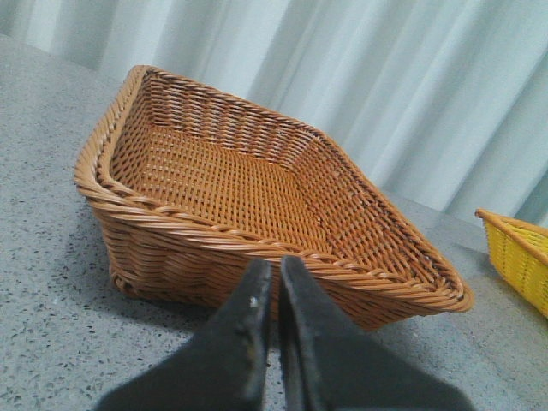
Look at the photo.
### how far past the spot at pixel (28, 239) is the empty brown wicker basket at (257, 183), depth-wise
Report lengths in inches. Just the number.
7.6

### Is the spot at pixel (94, 163) nearer to the camera than the spot at pixel (417, 145), or the other way round?
spot at pixel (94, 163)

### How far away from the viewer does the spot at pixel (464, 99) sit (inches)? Just the number.
27.9

### distance from camera to the spot at pixel (14, 145) (inches)? Just the number.
12.5

